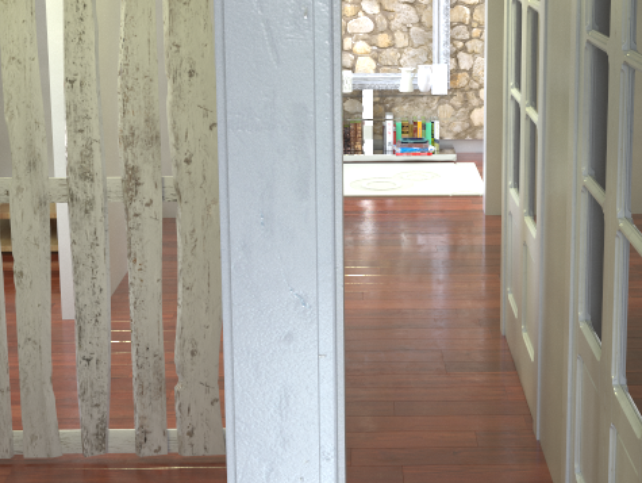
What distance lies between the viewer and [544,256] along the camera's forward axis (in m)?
4.38

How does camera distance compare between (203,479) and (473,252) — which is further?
(473,252)

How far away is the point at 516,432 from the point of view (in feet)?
15.4

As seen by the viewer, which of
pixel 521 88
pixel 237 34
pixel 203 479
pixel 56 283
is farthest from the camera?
pixel 56 283

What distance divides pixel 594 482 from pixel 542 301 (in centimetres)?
99

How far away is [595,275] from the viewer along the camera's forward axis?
12.5 feet

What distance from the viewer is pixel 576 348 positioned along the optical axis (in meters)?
3.75

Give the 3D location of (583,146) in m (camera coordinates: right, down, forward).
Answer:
(0.79, -0.28, 3.56)

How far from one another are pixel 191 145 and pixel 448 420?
5.03 ft

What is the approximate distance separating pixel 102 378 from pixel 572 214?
6.00 feet

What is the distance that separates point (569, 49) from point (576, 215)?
529 millimetres

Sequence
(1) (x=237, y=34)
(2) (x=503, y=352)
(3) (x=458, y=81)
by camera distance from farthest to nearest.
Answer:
(3) (x=458, y=81), (2) (x=503, y=352), (1) (x=237, y=34)

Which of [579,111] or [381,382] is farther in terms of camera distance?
[381,382]

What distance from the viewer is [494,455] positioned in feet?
14.8

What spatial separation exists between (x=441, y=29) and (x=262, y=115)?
8.43 metres

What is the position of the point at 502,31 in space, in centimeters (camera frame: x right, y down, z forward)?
(116, -134, 753)

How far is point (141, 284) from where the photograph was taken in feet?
14.3

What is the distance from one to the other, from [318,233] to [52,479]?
11.0 feet

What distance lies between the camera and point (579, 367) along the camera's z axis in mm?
3750

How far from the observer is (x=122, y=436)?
4.53 m

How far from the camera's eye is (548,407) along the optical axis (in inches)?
172

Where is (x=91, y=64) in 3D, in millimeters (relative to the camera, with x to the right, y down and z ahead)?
(-794, -613, 4142)

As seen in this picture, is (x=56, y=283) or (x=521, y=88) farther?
(x=56, y=283)
